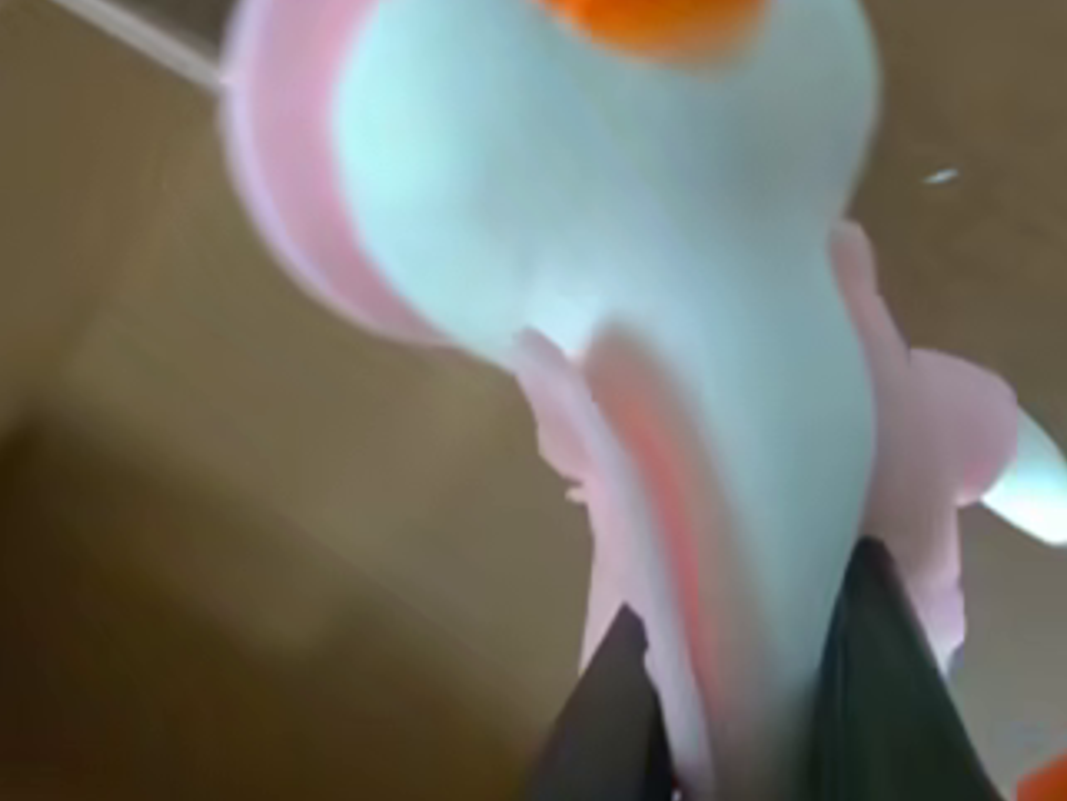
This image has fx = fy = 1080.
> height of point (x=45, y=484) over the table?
0 millimetres
